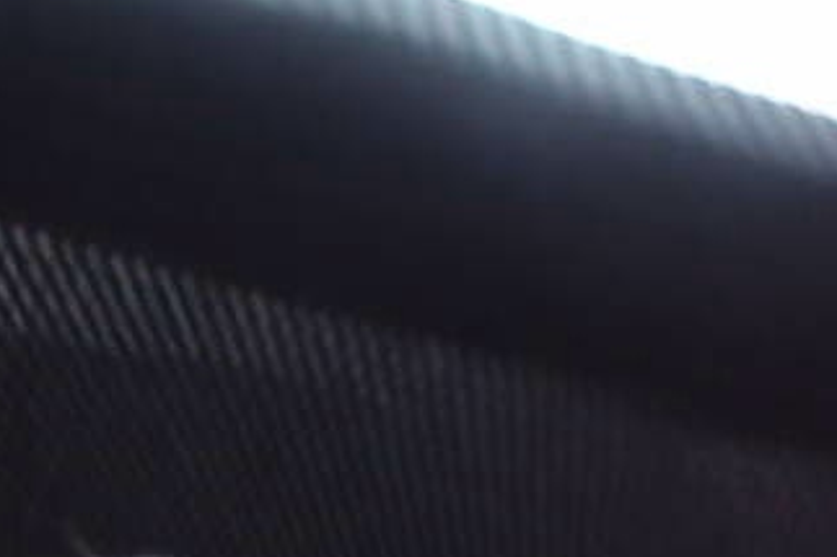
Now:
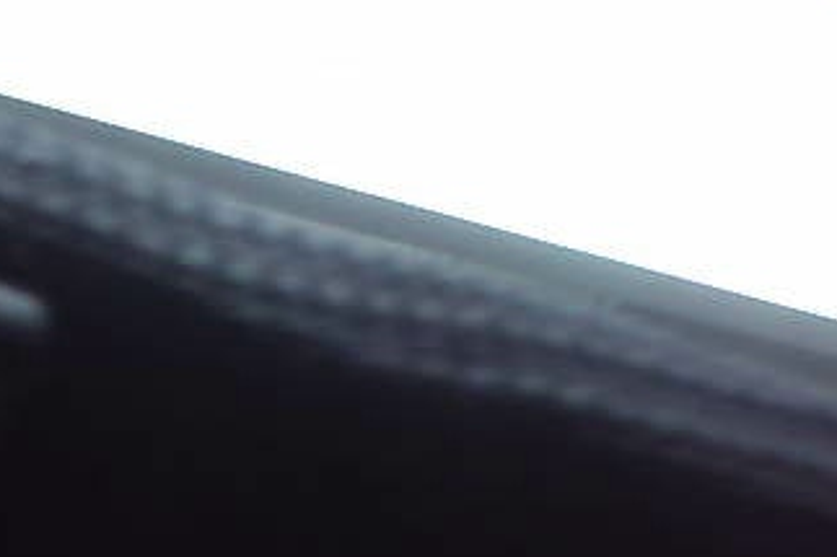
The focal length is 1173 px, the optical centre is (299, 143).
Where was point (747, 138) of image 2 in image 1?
[764, 36]
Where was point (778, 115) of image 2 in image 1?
[797, 13]
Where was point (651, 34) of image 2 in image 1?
out of view
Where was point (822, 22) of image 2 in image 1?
out of view
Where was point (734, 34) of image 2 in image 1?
out of view
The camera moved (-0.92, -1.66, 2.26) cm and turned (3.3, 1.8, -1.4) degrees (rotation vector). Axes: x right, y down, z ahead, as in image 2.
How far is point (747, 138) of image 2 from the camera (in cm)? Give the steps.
Match in image 1: (764, 36)
Lens distortion: small
Without the rotation = (764, 36) rotated by (-3.3, -1.8, 1.4) degrees = (722, 115)
Disparity in x = 722 - 747 = -25 px
Pixels from centre = 722 - 299 = 423 px
Depth = (focal length * move right - pixels from centre * move ahead) / disparity = (1173 * (-0.92) - 423 * 2.26) / (-25) = (-1079.16 - 955.98) / (-25) = -2035.14 / (-25) = 81.4 cm
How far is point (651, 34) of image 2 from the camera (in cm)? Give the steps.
Match in image 1: out of view, so can't triangulate
Depth by eye ~ 94.2 cm
